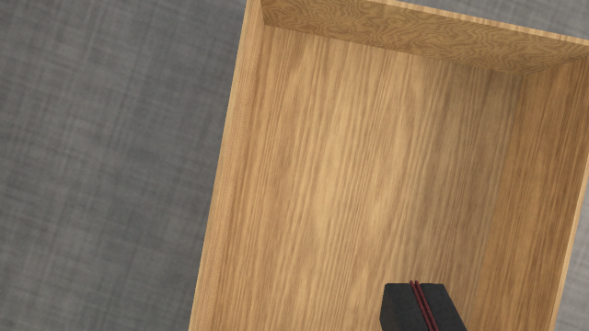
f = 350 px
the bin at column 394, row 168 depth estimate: 28.3 cm.
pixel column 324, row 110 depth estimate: 27.9 cm.
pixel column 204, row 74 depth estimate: 27.8 cm.
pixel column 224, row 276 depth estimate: 28.4 cm.
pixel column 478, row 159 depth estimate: 28.5 cm.
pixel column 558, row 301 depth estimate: 21.3 cm.
